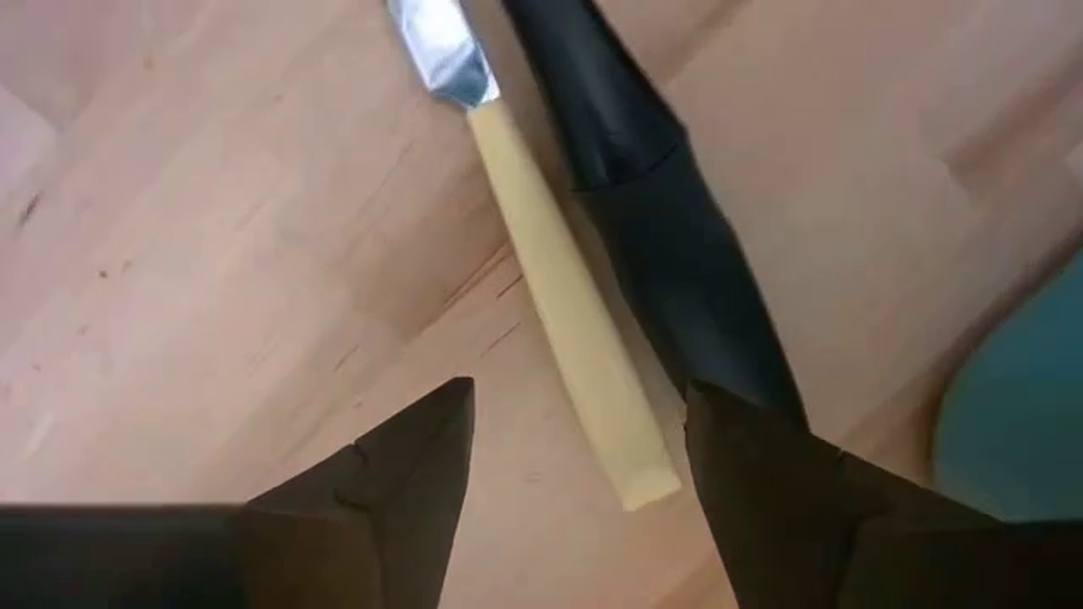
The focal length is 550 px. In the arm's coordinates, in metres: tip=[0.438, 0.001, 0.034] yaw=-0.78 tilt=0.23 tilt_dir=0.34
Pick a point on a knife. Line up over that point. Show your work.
Knife: pixel (567, 339)
Where the gripper would land: (561, 355)
Offset right in the picture ≈ 0.001 m
Offset up in the picture ≈ 0.004 m
Picture right, in the arm's axes = (cos(yaw), sin(yaw)) = (cos(-0.78), sin(-0.78)) = (0.711, -0.703)
Picture up, in the arm's axes = (-sin(yaw), cos(yaw)) = (0.703, 0.711)
Move = offset right · picture right + offset up · picture up = 0.001 · (0.711, -0.703) + 0.004 · (0.703, 0.711) = (0.004, 0.002) m
Goal = tip + move = (0.438, 0.001) + (0.004, 0.002) = (0.442, 0.003) m
Length of the move = √(0.004² + 0.002²) = 0.004 m
Lined up before moving (within 0.02 m)? 0.004 < 0.02, so yes
